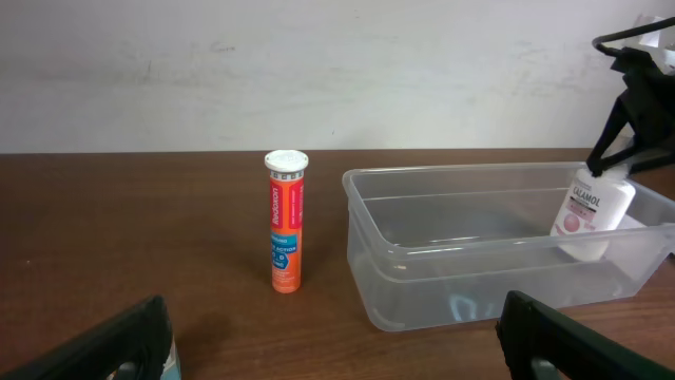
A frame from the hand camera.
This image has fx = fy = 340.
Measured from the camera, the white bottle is 14.2 inches away.
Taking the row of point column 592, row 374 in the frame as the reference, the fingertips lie above it.
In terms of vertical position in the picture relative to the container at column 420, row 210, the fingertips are further down.
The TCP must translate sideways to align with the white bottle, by 10.9 inches right.
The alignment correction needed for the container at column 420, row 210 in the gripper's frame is 3.6 inches right and 4.5 inches down.
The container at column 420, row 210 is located 11.7 inches from the end effector's fingertips.
